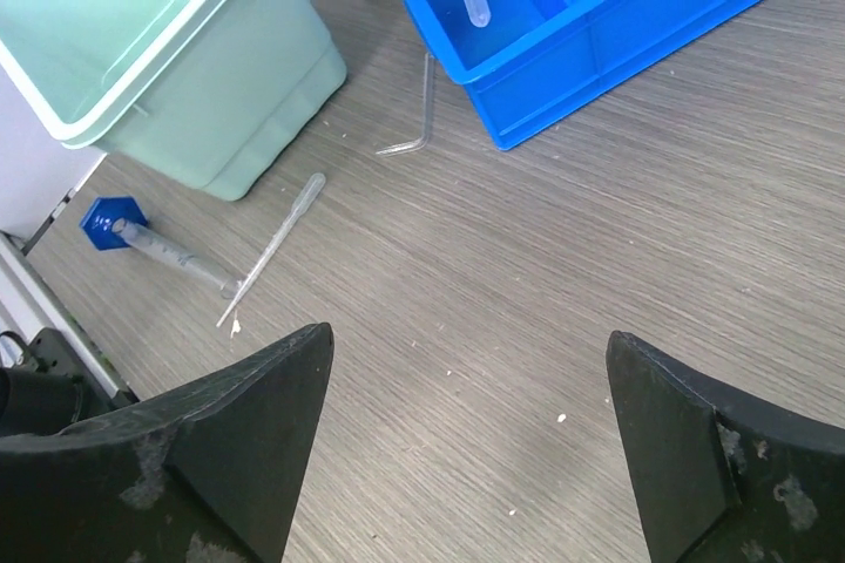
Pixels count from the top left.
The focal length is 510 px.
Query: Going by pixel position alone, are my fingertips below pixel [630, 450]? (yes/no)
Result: no
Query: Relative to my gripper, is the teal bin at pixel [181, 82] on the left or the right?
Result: left
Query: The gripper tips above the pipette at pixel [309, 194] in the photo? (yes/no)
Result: no
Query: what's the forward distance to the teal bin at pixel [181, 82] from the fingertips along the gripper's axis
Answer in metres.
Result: 0.251 metres
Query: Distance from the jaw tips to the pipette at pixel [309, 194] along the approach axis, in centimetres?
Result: 25.1 centimetres
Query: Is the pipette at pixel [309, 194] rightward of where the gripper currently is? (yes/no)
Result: no
